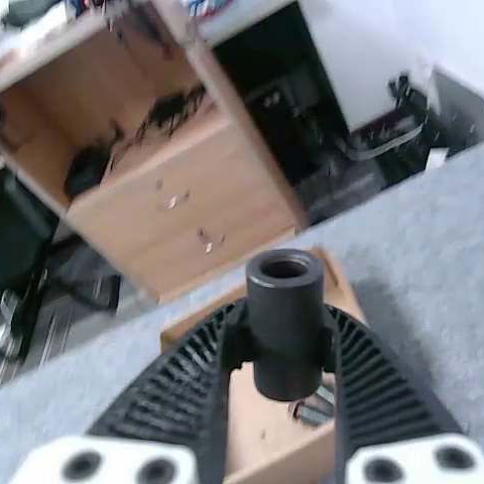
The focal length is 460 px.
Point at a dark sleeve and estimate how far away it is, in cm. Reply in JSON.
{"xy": [285, 283], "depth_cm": 11.2}
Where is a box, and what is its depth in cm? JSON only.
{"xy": [340, 287], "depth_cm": 45.4}
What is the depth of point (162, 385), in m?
0.094
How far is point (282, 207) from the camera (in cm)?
133.5
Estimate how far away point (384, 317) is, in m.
0.430
